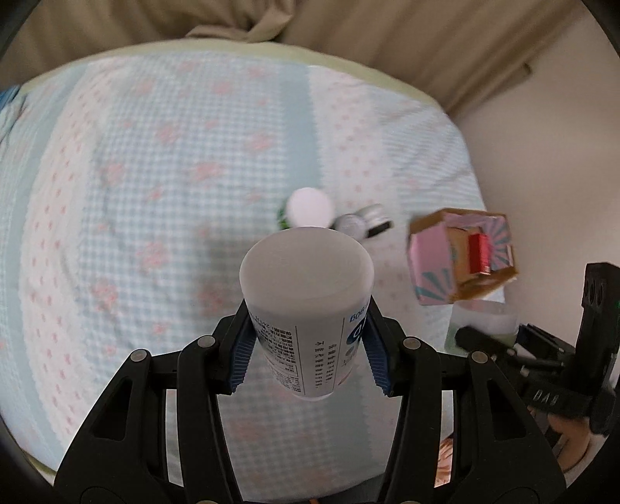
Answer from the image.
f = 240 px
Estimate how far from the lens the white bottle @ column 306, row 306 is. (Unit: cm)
7.2 cm
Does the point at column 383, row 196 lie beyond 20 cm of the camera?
Yes
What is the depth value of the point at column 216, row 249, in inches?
12.7 in
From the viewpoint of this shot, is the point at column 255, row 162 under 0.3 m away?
No
